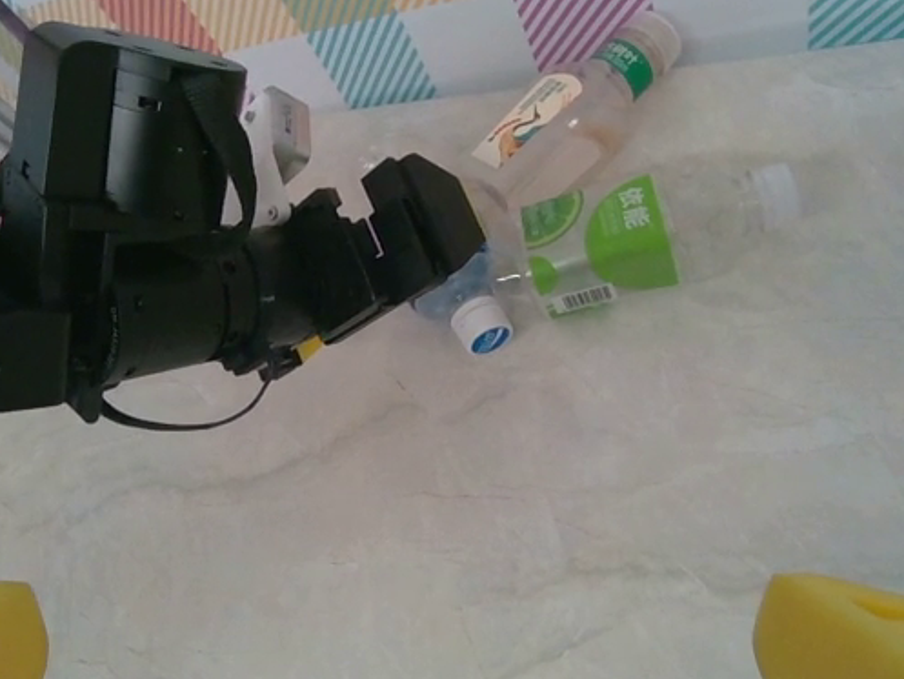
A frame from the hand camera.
<question>Looking at the picture, is the green-labelled bottle at [612, 237] to the right or to the left of the fingertips?</question>
<answer>right</answer>
<question>Would you say the claw sits to the left of the white-labelled bottle at [552, 111]?</question>
<answer>yes</answer>
<question>Would the fingertips end up beyond the green-labelled bottle at [612, 237] if the gripper moved forward exactly 20 cm?</question>
<answer>no</answer>
